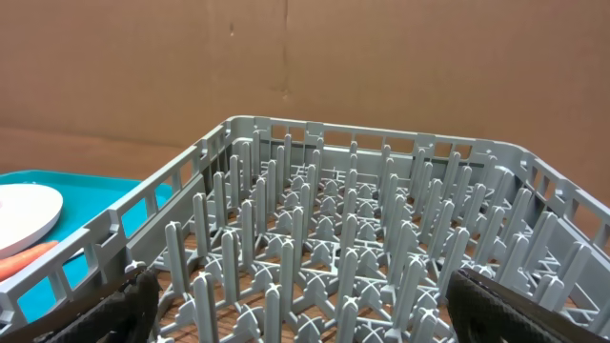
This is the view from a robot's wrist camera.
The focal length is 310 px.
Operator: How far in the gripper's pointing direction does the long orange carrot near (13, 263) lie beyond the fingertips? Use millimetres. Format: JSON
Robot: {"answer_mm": 171}
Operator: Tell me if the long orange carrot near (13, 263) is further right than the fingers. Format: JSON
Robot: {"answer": false}
